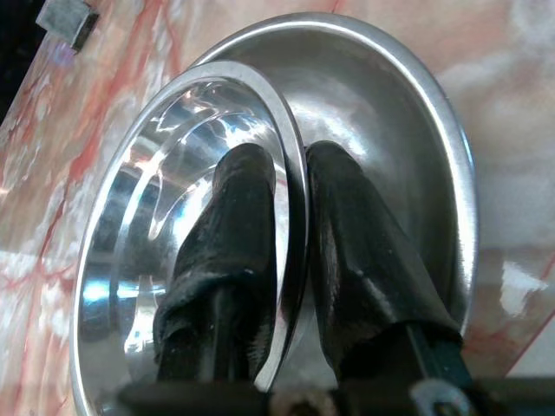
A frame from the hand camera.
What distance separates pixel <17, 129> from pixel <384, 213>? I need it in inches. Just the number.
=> 27.5
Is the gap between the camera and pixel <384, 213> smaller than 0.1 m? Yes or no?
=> Yes.
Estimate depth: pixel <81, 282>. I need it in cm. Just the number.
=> 16.5
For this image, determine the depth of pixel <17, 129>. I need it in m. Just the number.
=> 0.588
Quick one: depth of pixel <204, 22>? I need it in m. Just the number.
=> 0.254
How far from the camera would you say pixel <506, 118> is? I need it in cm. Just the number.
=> 10.5
